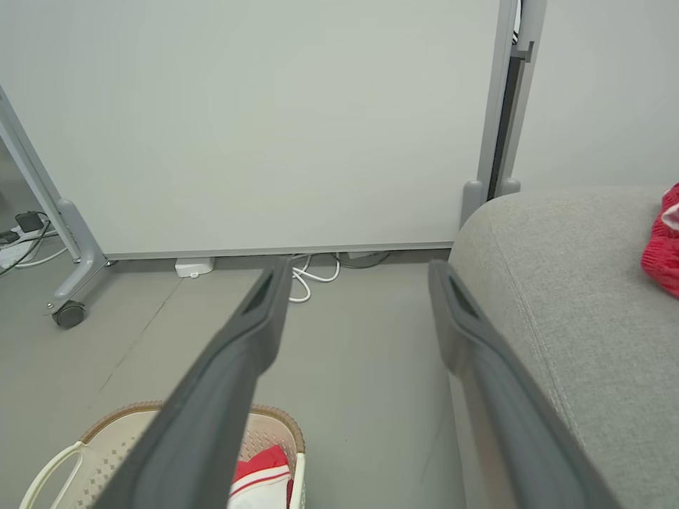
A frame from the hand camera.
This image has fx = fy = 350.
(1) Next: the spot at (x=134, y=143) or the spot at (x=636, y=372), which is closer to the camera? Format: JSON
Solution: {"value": "spot at (x=636, y=372)"}
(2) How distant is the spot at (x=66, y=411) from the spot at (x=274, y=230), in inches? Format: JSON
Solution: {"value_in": 20.8}
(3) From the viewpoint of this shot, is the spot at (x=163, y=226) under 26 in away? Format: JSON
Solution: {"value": false}
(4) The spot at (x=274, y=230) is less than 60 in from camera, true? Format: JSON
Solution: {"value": true}
